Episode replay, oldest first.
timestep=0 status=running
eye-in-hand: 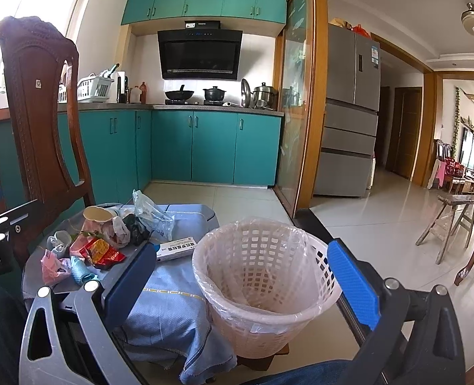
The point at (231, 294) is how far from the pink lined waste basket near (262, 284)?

10.8 centimetres

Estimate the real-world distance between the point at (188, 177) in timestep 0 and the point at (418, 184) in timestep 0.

435.5 centimetres

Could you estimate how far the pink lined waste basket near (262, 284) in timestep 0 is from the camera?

49.7 centimetres

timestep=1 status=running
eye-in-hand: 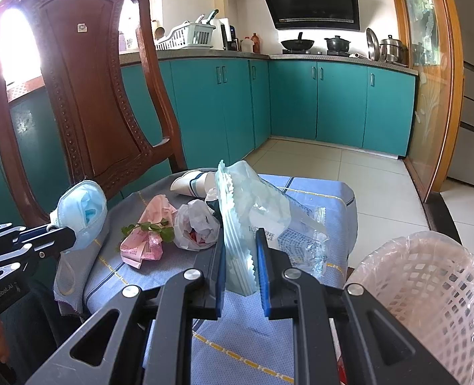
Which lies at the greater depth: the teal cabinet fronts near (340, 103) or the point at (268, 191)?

The teal cabinet fronts near (340, 103)

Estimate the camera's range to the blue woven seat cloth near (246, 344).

17.1 centimetres

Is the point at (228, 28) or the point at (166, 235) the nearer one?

The point at (166, 235)

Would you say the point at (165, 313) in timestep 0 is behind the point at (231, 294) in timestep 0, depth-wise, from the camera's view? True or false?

False

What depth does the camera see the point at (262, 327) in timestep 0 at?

24.1 centimetres

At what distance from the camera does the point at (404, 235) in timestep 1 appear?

76.6 centimetres

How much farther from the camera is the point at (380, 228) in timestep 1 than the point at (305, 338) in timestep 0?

24.8 centimetres

